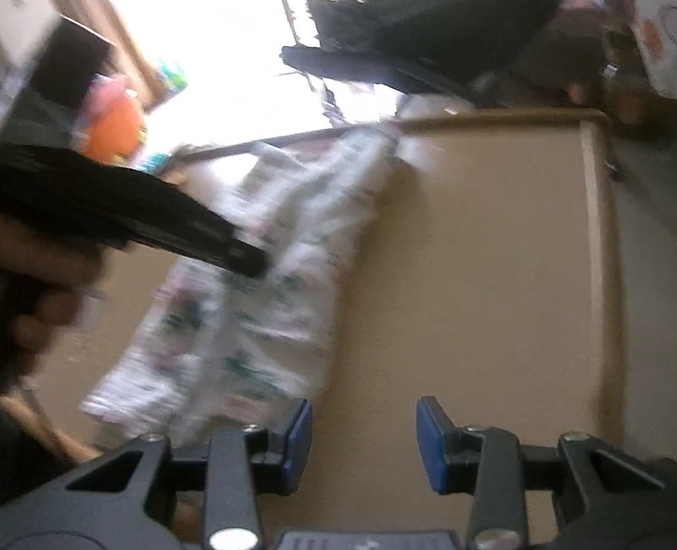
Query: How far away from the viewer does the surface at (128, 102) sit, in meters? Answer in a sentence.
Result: The surface at (128, 102) appears at a camera distance of 2.095 m.
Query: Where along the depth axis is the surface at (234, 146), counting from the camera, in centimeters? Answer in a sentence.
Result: The distance from the camera to the surface at (234, 146) is 48.9 cm.
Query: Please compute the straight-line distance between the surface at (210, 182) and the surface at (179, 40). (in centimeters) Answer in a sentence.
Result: The straight-line distance between the surface at (210, 182) and the surface at (179, 40) is 296.8 cm.
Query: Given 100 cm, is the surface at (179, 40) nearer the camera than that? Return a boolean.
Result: False
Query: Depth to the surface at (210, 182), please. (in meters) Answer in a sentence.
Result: In camera coordinates, the surface at (210, 182) has a depth of 0.458 m.
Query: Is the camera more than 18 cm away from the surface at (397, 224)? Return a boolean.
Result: True
